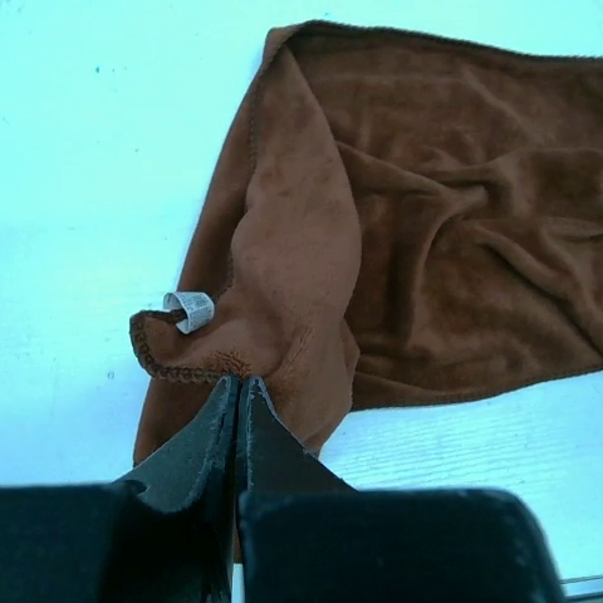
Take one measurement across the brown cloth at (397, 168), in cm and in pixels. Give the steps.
True size: about 24.5 cm
Endpoints: (397, 30), (397, 405)
Size in pixels = 405 - 30 = 375 px
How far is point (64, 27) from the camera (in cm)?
32.6
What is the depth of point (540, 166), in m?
0.30
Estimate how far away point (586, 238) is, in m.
0.30
